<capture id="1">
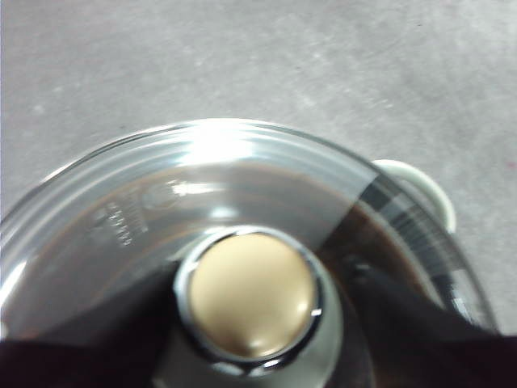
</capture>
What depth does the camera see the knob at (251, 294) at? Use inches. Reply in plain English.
Estimated at 4.4 inches.
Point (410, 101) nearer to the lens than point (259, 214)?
no
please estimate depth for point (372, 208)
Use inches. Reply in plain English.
Close to 8.3 inches.
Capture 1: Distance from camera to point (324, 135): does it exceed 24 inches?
no
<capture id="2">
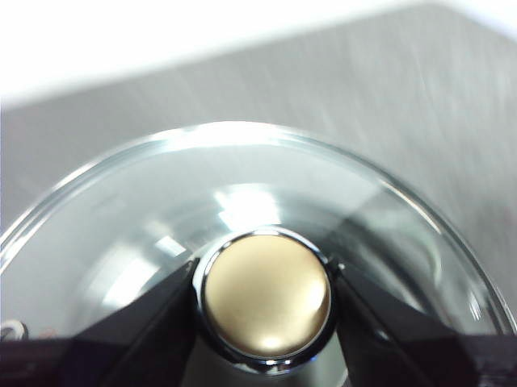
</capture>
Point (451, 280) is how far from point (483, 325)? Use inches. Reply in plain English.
Straight line: 0.8 inches.
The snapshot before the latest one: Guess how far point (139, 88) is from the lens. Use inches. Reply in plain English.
Roughly 16.3 inches from the viewpoint.
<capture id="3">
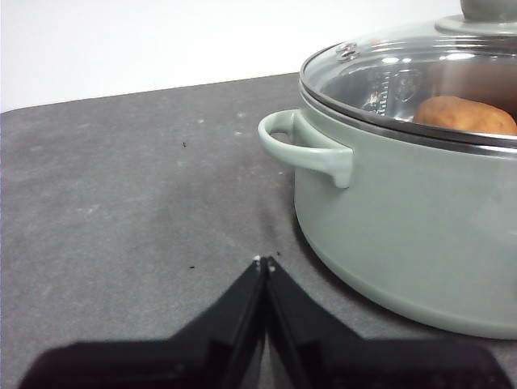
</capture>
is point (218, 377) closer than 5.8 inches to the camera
yes
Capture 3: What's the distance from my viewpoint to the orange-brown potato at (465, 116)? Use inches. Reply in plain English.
Estimated at 10.3 inches.
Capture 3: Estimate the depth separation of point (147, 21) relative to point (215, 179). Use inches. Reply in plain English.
By about 9.6 inches.
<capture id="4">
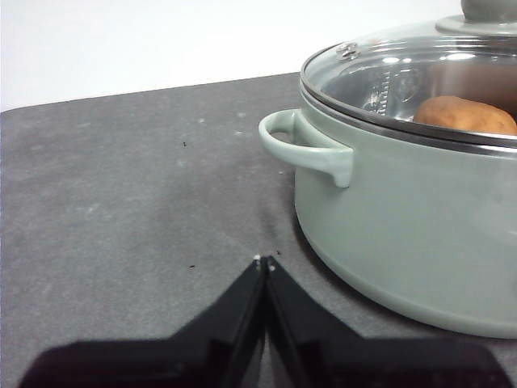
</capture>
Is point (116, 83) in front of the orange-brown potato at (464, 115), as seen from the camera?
no
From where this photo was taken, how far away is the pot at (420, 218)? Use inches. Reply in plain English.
It's roughly 7.2 inches from the lens.
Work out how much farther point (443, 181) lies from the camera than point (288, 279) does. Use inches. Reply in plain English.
My estimate is 2.3 inches.
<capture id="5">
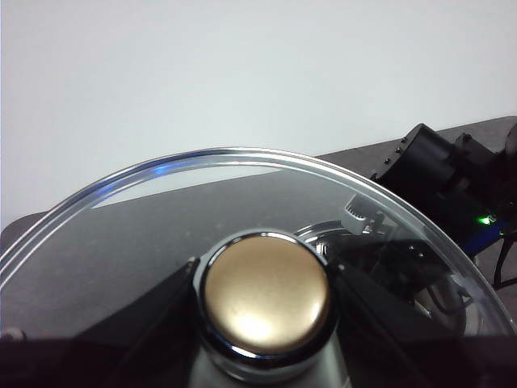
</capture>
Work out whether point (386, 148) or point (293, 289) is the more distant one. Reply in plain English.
Point (386, 148) is further.
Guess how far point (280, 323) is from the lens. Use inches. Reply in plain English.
Maybe 3.6 inches.
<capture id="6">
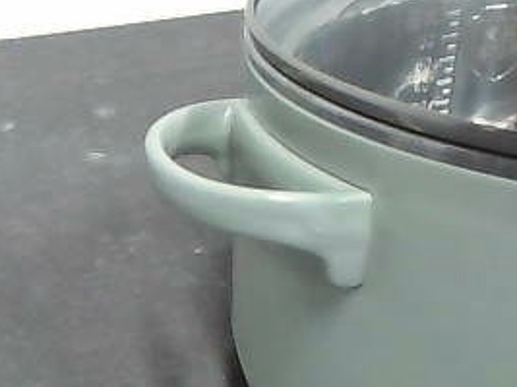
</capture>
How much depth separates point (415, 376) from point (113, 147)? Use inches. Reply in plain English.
12.8 inches more distance.
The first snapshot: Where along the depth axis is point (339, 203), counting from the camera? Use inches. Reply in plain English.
The depth is 8.5 inches.
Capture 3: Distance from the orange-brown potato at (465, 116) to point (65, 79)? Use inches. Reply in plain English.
Around 26.7 inches.
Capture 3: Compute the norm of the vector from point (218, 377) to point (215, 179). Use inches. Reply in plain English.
The distance is about 14.2 inches.
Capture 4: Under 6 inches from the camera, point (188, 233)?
no
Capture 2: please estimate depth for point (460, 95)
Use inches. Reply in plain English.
25.8 inches from the camera.
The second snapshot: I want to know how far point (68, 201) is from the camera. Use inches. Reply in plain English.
Around 6.9 inches.
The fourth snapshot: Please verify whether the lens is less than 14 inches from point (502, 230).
yes
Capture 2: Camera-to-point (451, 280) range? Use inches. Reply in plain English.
Around 6.5 inches.
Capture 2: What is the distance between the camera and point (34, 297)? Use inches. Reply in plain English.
It's roughly 6.3 inches from the lens.
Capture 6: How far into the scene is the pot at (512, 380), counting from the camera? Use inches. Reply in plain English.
The depth is 7.6 inches.
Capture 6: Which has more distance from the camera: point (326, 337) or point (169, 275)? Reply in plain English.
I'd go with point (169, 275).
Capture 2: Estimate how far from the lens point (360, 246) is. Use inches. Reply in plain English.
Around 7.1 inches.
